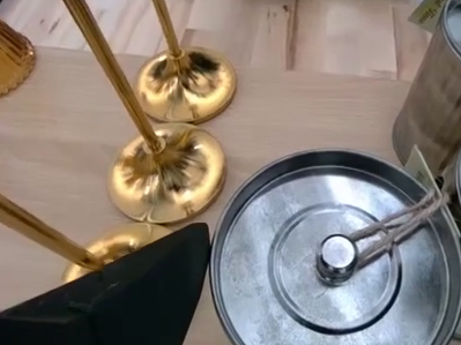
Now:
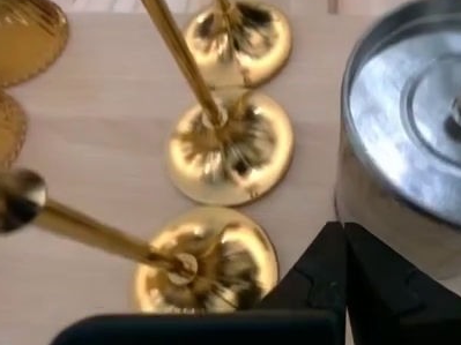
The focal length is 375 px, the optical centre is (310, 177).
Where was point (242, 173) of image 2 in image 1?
[177, 192]
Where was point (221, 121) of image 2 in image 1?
[159, 148]
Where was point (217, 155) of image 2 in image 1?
[156, 177]
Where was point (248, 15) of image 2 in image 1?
[197, 62]
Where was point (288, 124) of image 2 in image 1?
[221, 157]
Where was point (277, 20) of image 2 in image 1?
[223, 67]
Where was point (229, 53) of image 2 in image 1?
[178, 93]
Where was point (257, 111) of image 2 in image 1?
[196, 146]
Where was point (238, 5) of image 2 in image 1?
[191, 53]
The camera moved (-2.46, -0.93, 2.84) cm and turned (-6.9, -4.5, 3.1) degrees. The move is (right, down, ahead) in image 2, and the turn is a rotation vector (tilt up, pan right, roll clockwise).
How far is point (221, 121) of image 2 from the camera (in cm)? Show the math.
Match in image 1: (159, 148)
Lens distortion: small
With the camera's turn undone = (159, 148) rotated by (6.9, 4.5, -3.1) degrees = (188, 111)
Shift in x = 188 - 221 = -33 px
Pixels from centre = 188 - 310 = -122 px
Depth = (focal length * move right - pixels from centre * move ahead) / shift = (375 * (-2.46) - (-122) * 2.84) / (-33) = (-922.5 - (-346.48)) / (-33) = -576.02 / (-33) = 17.5 cm
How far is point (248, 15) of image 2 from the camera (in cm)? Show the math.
Match in image 1: (197, 62)
Lens distortion: small
With the camera's turn undone = (197, 62) rotated by (6.9, 4.5, -3.1) degrees = (217, 19)
Shift in x = 217 - 248 = -31 px
Pixels from centre = 217 - 310 = -93 px
Depth = (focal length * move right - pixels from centre * move ahead) / shift = (375 * (-2.46) - (-93) * 2.84) / (-31) = (-922.5 - (-264.12)) / (-31) = -658.38 / (-31) = 21.2 cm
